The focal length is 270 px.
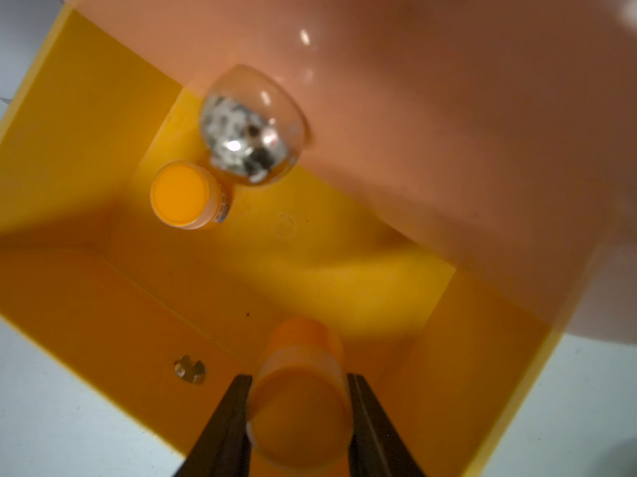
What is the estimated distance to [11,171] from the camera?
0.106m

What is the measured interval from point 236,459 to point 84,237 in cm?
16.8

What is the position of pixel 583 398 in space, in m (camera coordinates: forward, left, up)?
(0.268, -0.241, -0.137)

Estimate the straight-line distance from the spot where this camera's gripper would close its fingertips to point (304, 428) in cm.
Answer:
2.3

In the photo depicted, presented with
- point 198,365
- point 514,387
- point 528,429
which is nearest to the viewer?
point 514,387

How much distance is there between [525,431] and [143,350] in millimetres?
333

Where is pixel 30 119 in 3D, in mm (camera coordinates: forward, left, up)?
(103, 122, 47)

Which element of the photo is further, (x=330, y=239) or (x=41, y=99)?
(x=330, y=239)

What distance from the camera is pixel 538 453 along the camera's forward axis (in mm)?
268

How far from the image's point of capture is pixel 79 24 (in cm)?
10.2

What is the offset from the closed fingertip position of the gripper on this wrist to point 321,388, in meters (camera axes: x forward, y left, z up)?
(-0.021, -0.008, 0.011)

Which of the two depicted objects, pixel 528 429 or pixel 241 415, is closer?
pixel 241 415

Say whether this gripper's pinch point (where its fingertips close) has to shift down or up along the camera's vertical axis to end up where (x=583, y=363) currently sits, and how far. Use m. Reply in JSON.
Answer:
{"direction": "down", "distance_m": 0.058}

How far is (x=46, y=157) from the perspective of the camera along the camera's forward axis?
0.116 metres

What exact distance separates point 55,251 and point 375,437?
18.7 cm

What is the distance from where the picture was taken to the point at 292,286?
0.172m

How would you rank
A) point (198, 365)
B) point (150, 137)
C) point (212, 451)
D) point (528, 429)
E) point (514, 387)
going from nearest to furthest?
point (212, 451), point (514, 387), point (198, 365), point (150, 137), point (528, 429)

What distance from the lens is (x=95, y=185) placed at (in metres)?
0.147

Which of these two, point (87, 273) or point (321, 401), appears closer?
point (321, 401)

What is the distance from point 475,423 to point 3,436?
456 mm

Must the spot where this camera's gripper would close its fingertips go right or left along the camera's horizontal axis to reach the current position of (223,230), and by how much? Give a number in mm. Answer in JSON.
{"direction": "left", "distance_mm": 55}

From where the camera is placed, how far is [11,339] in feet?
0.881

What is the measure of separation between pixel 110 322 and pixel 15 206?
0.218 feet

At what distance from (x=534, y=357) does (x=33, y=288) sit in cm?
21.1

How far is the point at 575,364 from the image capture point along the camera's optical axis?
26.8 centimetres

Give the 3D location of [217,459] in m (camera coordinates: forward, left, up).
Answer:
(0.061, 0.024, -0.048)

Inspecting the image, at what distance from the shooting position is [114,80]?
5.00 inches
